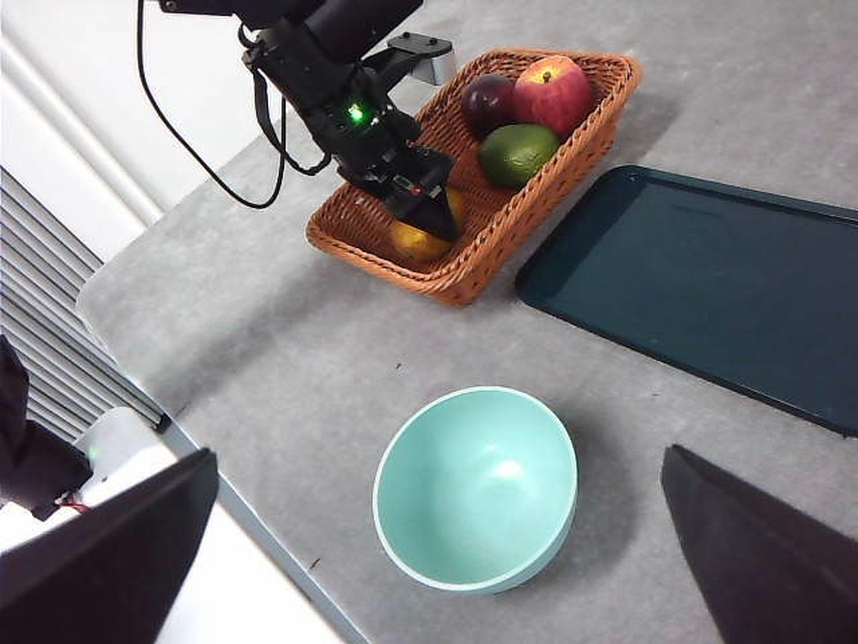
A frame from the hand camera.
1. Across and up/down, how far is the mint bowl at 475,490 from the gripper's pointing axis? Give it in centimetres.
The in-plane displacement from the gripper axis to the mint bowl at 475,490 amounts to 2.2 cm to the right and 17.0 cm down.
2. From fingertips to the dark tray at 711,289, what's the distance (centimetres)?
Distance is 35.5 cm.
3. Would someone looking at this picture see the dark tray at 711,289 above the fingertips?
Yes.
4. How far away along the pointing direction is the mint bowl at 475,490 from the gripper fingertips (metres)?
0.218 m along the approach axis.
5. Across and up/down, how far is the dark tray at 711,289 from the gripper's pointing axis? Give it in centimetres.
It's 18.8 cm to the right and 6.0 cm down in the gripper's frame.
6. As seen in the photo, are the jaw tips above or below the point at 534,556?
In the photo, the jaw tips are above the point at 534,556.
